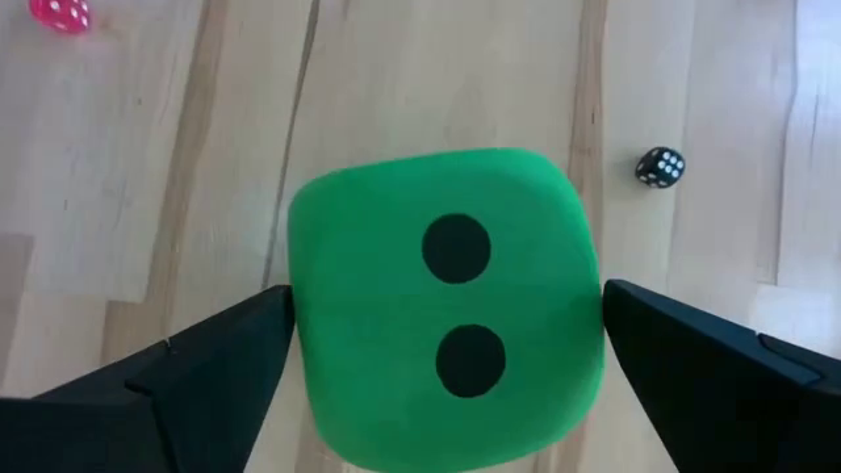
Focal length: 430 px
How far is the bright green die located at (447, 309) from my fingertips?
Around 7 millimeters, I'd say.
